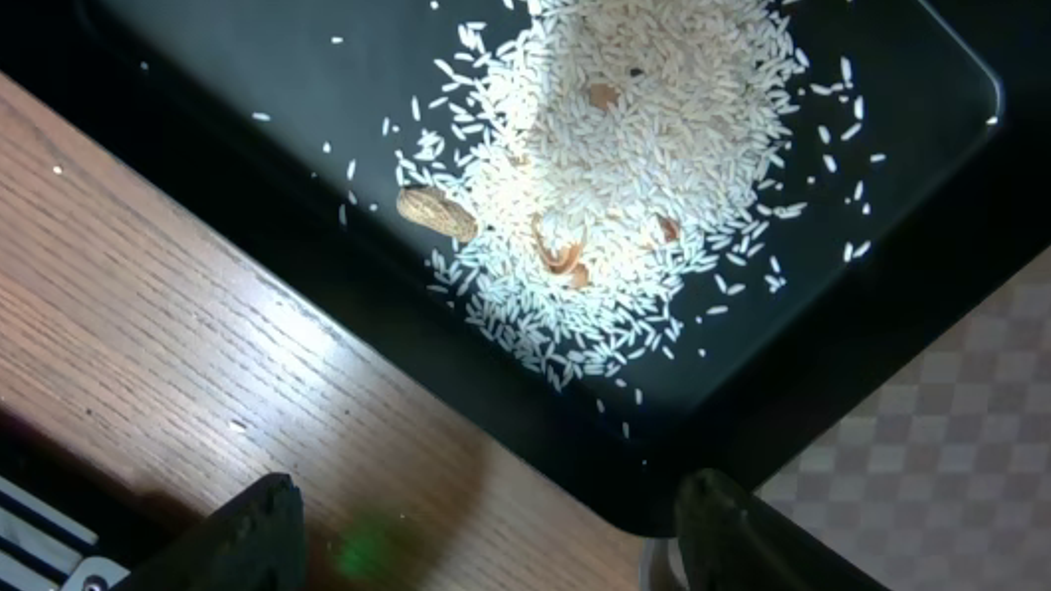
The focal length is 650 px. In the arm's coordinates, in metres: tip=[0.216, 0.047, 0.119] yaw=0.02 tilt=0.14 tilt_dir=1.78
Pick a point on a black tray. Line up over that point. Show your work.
Black tray: pixel (165, 38)
Where the gripper would land: (493, 260)
Error right in the picture ≈ -0.104 m
Error up in the picture ≈ 0.070 m
Picture right, in the arm's axes = (cos(yaw), sin(yaw)) = (cos(0.02), sin(0.02)) = (1.000, 0.020)
Picture up, in the arm's axes = (-sin(yaw), cos(yaw)) = (-0.020, 1.000)
Move = error right × picture right + error up × picture up = -0.104 × (1.000, 0.020) + 0.070 × (-0.020, 1.000) = (-0.105, 0.068) m
New position = tip + move = (0.216, 0.047) + (-0.105, 0.068) = (0.111, 0.115) m
Distance to move = √((-0.105)² + 0.068²) = 0.125 m
Lined up before the move (within 0.02 m)? 0.125 ≥ 0.02, so no
